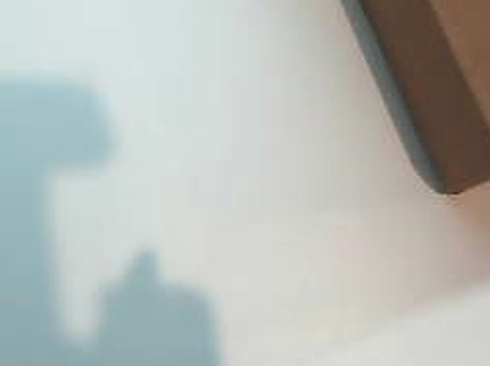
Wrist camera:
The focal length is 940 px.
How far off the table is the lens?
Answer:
28.7cm
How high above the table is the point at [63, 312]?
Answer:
0.0cm
